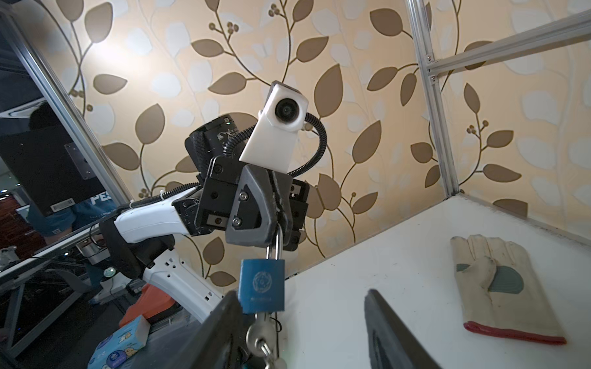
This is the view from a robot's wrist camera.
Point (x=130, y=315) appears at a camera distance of 838 millimetres.
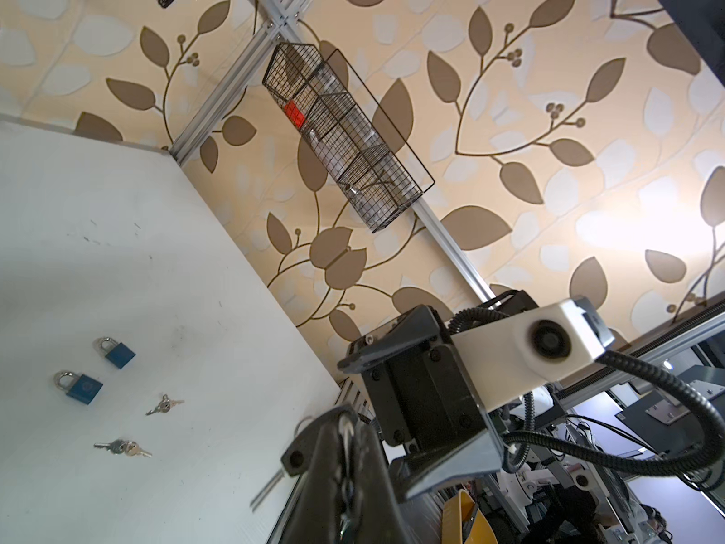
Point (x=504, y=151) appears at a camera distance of 655 millimetres.
